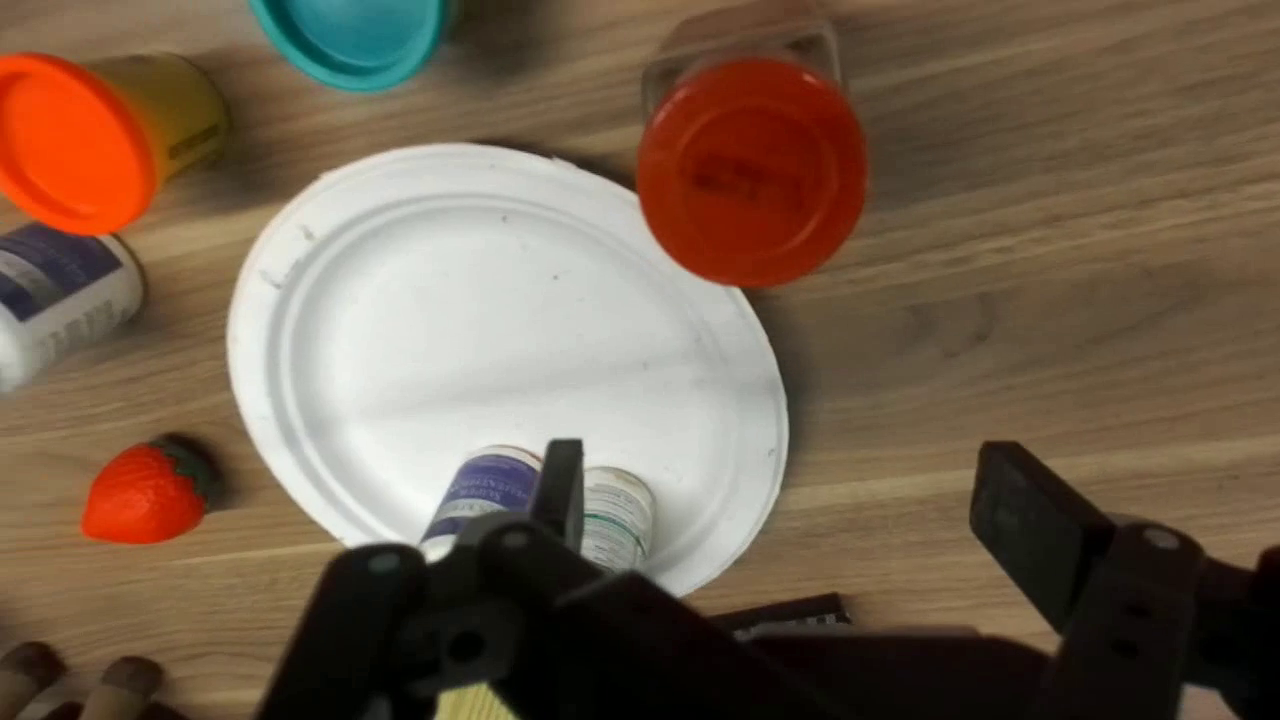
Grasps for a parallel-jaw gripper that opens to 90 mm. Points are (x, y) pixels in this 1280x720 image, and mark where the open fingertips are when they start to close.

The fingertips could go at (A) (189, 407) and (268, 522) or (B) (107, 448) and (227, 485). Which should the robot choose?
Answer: B

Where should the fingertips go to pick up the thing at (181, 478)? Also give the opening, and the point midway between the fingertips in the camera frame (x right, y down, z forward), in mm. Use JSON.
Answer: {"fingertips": [[105, 430], [231, 523]], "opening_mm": 66, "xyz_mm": [-214, 51, 331]}

